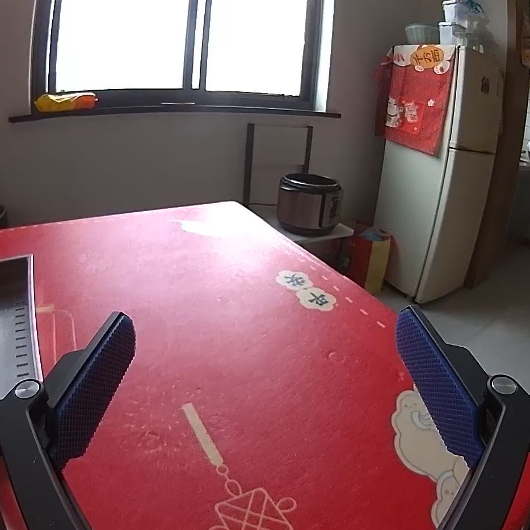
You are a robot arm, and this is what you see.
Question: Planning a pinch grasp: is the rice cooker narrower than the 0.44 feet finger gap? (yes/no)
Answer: no

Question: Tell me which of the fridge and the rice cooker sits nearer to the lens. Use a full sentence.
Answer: The nearer to the camera, of the fridge and the rice cooker, is the rice cooker.

